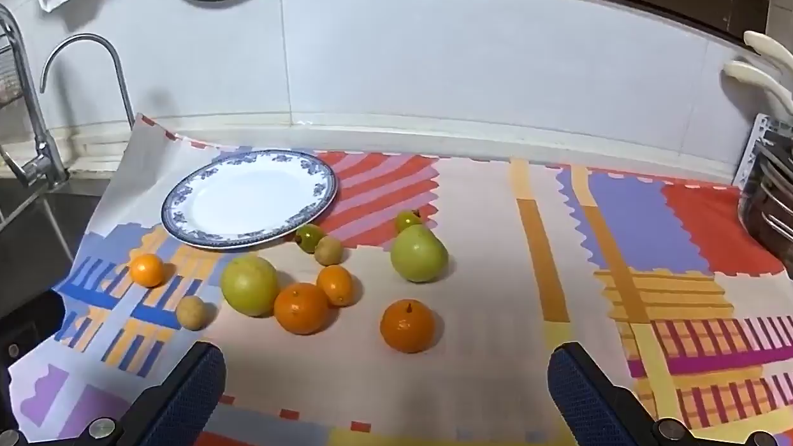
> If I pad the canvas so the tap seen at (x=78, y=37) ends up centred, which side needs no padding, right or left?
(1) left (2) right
2
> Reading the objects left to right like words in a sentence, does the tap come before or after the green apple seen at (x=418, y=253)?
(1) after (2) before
2
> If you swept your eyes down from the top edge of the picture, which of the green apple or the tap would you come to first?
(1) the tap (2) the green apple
1
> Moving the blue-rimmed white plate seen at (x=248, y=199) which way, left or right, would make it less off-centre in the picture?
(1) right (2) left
1
